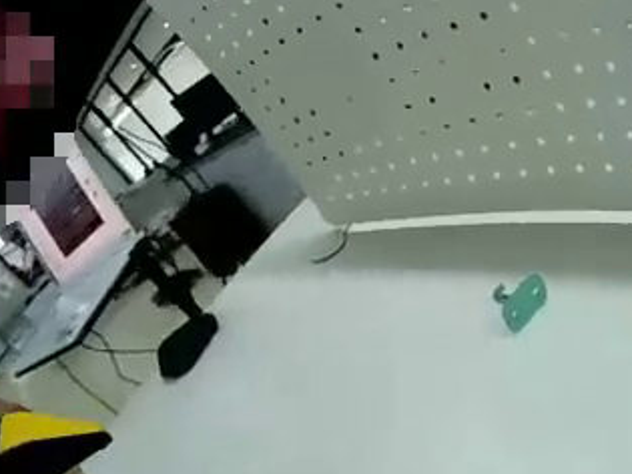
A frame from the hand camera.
Question: Camera distance of the point at (x=348, y=416)? [meters] Answer in a sentence.
Answer: From the look of it, the point at (x=348, y=416) is 0.285 metres from the camera.

Question: Need the closer of the point at (x=316, y=442) and the point at (x=17, y=316) to the camera. Answer in a sentence.
Answer: Of the two, the point at (x=316, y=442) and the point at (x=17, y=316), the one nearest the camera is the point at (x=316, y=442).

Question: The point at (x=448, y=428) nearer to the lens than the point at (x=91, y=87)? Write 1 for yes and 0 for no.
Answer: 1

Question: What's the z-distance of the point at (x=524, y=51) from the camera? [meters] Answer in a sentence.
Answer: The estimated depth of the point at (x=524, y=51) from the camera is 0.258 metres.

Question: Depth estimate for the point at (x=211, y=181), please. [meters] Answer in a sentence.
Answer: The photo places the point at (x=211, y=181) at a depth of 2.654 metres.

